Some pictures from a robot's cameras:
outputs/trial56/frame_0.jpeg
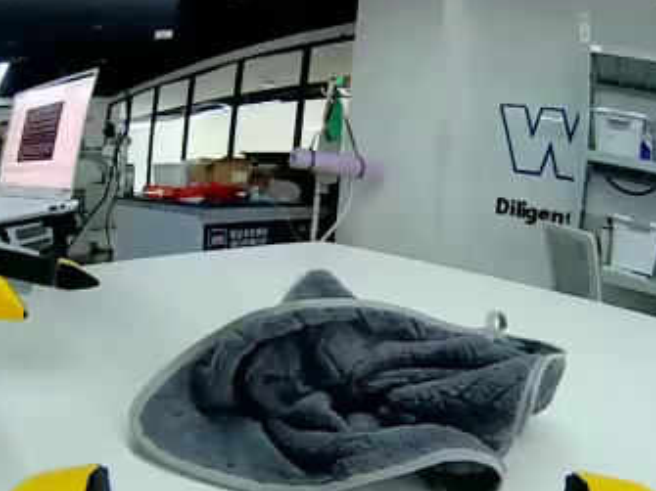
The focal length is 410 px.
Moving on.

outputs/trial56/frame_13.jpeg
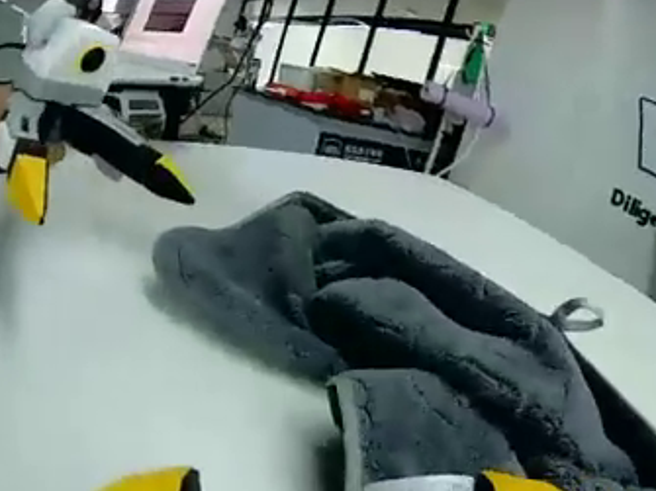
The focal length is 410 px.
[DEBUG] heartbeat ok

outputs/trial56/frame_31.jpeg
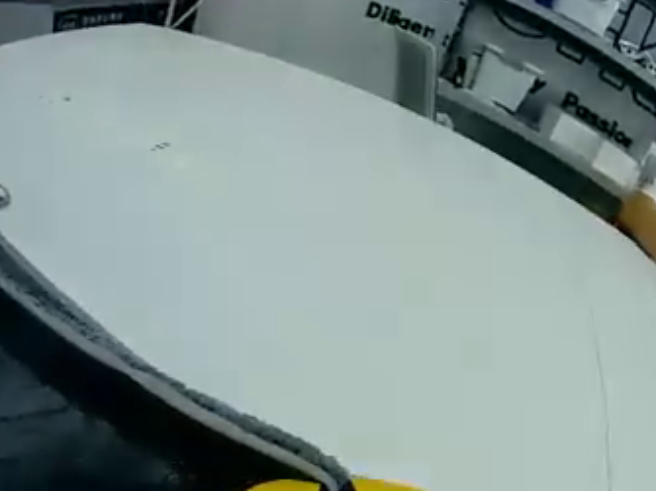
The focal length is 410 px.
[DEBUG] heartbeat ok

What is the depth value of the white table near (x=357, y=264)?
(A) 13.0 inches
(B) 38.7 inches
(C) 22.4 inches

(A)

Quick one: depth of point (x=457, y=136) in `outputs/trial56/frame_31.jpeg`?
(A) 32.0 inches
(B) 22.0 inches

(A)

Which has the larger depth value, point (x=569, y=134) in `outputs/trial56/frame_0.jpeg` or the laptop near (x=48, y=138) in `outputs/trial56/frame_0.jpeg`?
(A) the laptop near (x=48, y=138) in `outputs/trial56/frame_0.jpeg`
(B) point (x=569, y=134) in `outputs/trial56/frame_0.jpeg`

(B)

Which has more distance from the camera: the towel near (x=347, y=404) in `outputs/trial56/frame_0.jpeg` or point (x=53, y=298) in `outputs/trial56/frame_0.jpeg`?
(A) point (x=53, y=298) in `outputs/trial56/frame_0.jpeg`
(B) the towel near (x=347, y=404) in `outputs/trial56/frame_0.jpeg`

(A)

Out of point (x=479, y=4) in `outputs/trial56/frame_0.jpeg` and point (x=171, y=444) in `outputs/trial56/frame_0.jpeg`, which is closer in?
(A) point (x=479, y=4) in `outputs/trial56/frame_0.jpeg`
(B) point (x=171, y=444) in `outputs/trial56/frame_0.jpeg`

(B)

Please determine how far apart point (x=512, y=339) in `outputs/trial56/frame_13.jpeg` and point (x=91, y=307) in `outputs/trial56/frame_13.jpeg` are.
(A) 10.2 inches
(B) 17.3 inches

(A)

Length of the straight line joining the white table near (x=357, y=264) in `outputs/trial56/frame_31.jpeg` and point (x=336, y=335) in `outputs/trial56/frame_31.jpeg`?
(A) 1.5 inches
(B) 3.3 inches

(B)

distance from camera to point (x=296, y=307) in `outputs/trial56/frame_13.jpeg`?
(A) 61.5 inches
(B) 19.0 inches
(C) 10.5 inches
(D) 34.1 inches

(C)

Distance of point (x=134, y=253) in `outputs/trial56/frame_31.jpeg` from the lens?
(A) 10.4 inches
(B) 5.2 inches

(A)

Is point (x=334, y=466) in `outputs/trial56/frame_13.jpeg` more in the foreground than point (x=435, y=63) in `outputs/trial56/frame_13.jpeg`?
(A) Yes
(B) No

(A)

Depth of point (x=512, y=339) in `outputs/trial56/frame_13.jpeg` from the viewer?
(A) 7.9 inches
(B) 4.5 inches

(A)

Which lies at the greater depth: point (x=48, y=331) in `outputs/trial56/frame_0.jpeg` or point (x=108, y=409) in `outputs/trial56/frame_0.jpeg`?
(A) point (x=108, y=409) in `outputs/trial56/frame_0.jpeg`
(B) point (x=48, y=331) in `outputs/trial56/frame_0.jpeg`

(B)

